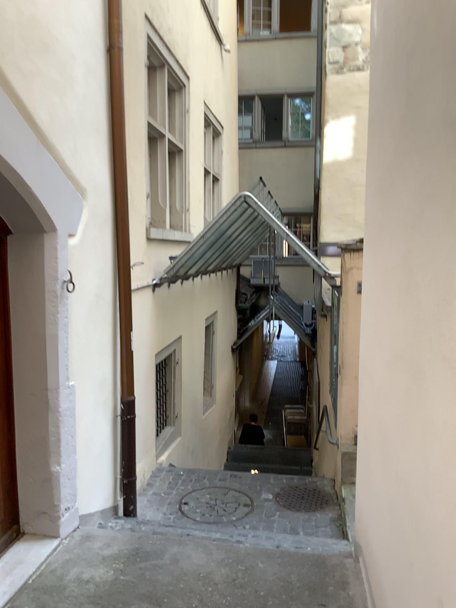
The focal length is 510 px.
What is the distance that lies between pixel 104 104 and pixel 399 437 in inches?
114

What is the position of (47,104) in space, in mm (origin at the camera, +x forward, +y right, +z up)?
(2656, -954, 1040)

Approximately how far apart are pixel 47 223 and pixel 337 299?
275cm

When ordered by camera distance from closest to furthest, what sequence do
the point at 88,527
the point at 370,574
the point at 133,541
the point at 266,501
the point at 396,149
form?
the point at 396,149 < the point at 370,574 < the point at 133,541 < the point at 88,527 < the point at 266,501

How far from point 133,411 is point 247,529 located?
1221 mm

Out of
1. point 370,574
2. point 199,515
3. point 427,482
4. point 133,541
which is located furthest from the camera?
point 199,515

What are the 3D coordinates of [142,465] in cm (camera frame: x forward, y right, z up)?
(466, -80, -151)

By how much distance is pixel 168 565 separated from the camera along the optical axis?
2.72m

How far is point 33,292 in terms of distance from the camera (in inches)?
111

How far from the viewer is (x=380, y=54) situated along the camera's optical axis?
2.41 meters

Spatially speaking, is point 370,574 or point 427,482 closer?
point 427,482

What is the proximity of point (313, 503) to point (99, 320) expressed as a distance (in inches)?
102

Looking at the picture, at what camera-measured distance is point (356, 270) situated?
438 centimetres

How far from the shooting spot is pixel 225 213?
4.89m

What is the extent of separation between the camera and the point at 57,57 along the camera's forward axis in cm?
277

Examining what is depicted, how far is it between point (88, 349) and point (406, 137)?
2384mm

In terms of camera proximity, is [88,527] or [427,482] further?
[88,527]

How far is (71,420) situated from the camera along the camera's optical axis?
309cm

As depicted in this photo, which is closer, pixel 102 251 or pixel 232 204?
pixel 102 251

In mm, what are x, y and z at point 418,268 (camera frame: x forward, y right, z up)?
(1603, 600, 107)

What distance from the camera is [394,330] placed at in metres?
2.01

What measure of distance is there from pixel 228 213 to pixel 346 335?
161 centimetres

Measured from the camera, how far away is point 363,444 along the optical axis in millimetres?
2658
